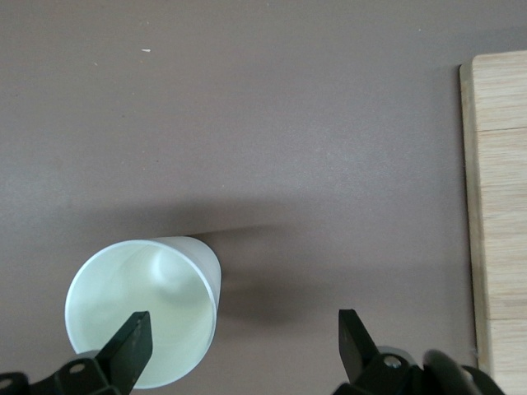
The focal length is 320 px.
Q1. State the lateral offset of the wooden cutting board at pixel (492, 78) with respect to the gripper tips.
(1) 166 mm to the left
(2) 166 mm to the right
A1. 2

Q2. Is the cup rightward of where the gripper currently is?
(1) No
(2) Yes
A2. 1

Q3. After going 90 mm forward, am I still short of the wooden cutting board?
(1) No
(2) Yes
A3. 1

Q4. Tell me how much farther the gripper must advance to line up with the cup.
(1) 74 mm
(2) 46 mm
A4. 1

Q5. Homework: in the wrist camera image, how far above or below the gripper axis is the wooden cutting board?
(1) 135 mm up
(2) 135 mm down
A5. 1

